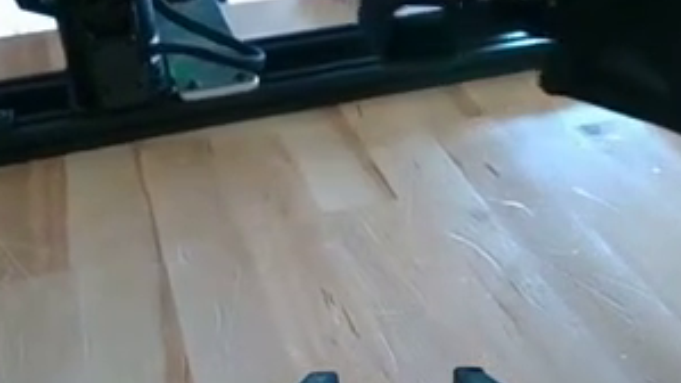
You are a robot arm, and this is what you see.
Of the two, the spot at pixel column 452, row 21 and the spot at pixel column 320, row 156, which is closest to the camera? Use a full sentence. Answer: Of the spot at pixel column 452, row 21 and the spot at pixel column 320, row 156, the camera is closer to the spot at pixel column 452, row 21.
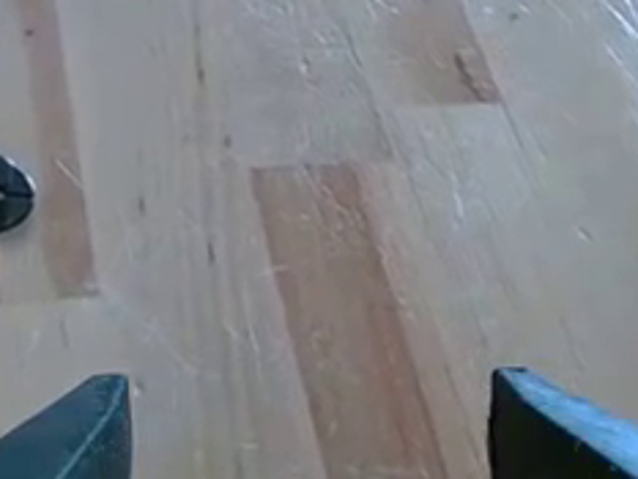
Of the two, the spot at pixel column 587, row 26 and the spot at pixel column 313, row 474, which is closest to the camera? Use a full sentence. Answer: Of the spot at pixel column 587, row 26 and the spot at pixel column 313, row 474, the camera is closer to the spot at pixel column 313, row 474.
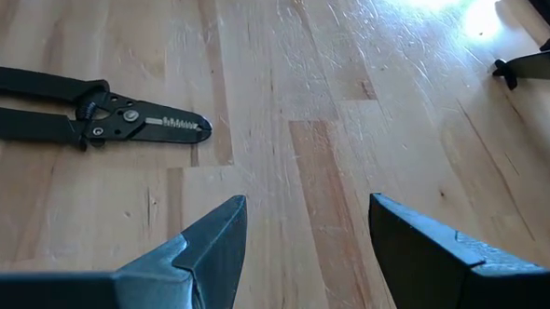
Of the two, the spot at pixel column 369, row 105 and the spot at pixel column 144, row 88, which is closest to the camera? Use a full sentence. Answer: Of the spot at pixel column 369, row 105 and the spot at pixel column 144, row 88, the camera is closer to the spot at pixel column 144, row 88.
